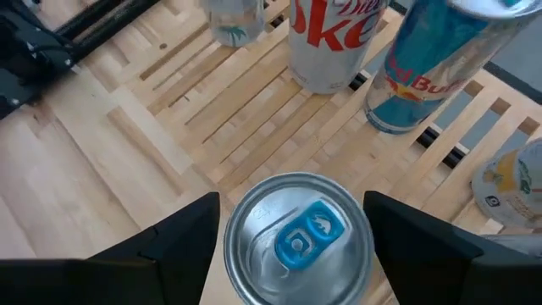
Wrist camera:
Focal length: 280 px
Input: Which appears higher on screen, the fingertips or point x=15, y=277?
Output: the fingertips
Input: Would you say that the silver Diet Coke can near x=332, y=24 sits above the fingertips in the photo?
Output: yes
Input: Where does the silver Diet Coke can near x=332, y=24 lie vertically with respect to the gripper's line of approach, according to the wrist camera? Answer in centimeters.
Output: up: 7.2cm
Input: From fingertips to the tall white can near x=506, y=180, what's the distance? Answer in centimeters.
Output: 16.9cm
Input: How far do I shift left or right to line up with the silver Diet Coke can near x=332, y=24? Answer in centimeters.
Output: right: 2.9cm
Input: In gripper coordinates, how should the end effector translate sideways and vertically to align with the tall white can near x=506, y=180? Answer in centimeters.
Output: right: 15.1cm, then down: 2.6cm
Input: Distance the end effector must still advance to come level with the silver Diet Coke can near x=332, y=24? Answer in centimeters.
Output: 9.4cm
